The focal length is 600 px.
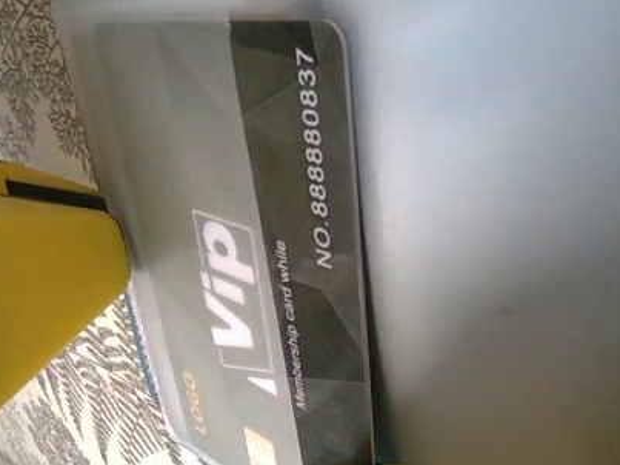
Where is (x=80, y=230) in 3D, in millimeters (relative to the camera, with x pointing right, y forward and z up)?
(-41, 111, 0)

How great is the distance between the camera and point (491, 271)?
67 mm

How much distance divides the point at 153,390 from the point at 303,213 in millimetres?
99

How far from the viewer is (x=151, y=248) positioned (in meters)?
0.116

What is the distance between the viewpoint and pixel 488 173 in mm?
64

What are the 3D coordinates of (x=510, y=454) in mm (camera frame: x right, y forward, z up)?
(25, 72, -28)

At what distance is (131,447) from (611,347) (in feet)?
0.576

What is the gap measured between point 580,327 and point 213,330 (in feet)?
0.216

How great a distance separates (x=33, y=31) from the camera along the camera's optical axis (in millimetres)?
148

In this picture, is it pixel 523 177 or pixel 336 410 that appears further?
pixel 336 410

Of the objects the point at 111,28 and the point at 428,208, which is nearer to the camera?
the point at 428,208

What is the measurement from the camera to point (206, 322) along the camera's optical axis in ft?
0.356

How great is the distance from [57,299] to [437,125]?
7.4 centimetres

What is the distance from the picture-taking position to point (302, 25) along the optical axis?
0.238 ft

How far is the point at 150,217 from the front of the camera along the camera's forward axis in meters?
0.113

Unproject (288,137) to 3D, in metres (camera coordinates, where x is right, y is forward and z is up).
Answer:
(-0.003, 0.079, 0.012)

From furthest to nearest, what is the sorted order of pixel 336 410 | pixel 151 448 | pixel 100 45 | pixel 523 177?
pixel 151 448, pixel 100 45, pixel 336 410, pixel 523 177

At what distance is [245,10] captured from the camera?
7.9 centimetres

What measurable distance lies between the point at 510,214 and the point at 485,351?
0.058 feet

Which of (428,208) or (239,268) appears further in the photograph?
(239,268)

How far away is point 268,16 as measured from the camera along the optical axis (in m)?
0.076

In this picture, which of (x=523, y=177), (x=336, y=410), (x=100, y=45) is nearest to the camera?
(x=523, y=177)
